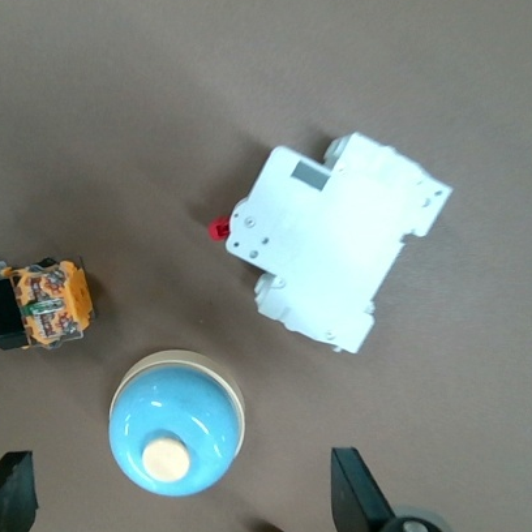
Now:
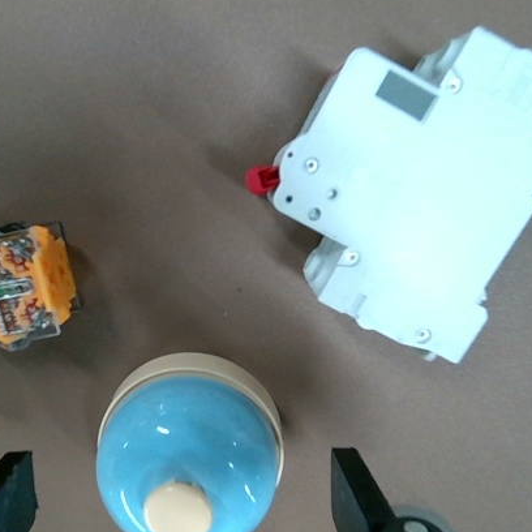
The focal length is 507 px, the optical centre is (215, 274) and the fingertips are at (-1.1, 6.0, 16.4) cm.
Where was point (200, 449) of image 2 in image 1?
[182, 417]
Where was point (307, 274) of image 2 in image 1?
[255, 292]
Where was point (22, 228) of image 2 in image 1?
[55, 263]
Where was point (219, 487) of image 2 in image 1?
[196, 443]
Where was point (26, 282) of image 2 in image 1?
[59, 301]
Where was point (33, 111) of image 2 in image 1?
[61, 178]
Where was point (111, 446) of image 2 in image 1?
[119, 416]
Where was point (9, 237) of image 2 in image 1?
[48, 271]
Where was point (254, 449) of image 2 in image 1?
[221, 417]
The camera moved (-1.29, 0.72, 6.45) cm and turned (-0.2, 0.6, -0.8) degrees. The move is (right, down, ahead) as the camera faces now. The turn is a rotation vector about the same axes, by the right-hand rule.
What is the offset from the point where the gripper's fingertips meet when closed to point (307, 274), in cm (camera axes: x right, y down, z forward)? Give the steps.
In image 1: (255, 292)
Lens distortion: small
Without the rotation = (255, 292) rotated by (0.2, -0.6, 0.8) degrees = (249, 291)
Shift in x = 249 - 307 = -58 px
Pixels from centre = 249 - 215 = 34 px
Depth = (focal length × move right - pixels from centre × move ahead) / shift = (507 × (-1.29) - 34 × 6.45) / (-58) = (-654.03 - 219.3) / (-58) = -873.33 / (-58) = 15.1 cm
Right of the camera = (x - centre x) × depth / focal length = (307 - 215) × 15.1 / 507 = 2.7 cm
Down from the camera = (y - centre y) × depth / focal length = (274 - 274) × 15.1 / 507 = 0.0 cm
From the fingertips = (right, down, depth) - fingertips = (2.7, 0.0, 15.1) - (-1.1, 6.0, 16.4) = (3.8, -6.0, -1.3) cm
Between the fingers? no
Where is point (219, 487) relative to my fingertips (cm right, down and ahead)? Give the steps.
In image 1: (196, 443)
Lens distortion: small
Without the rotation = (196, 443) rotated by (0.2, -0.6, 0.8) degrees = (188, 441)
Shift in y = 441 - 487 = -46 px
Pixels from centre = 441 - 274 = 167 px
Depth = (focal length × move down - pixels from centre × move ahead) / shift = (507 × 0.72 - 167 × 6.45) / (-46) = (365.04 - 1077.15) / (-46) = -712.11 / (-46) = 15.5 cm
Right of the camera = (x - centre x) × depth / focal length = (219 - 215) × 15.5 / 507 = 0.1 cm
Down from the camera = (y - centre y) × depth / focal length = (487 - 274) × 15.5 / 507 = 6.5 cm
From the fingertips = (right, down, depth) - fingertips = (0.1, 6.5, 15.5) - (-1.1, 6.0, 16.4) = (1.2, 0.5, -0.9) cm
Between the fingers? yes
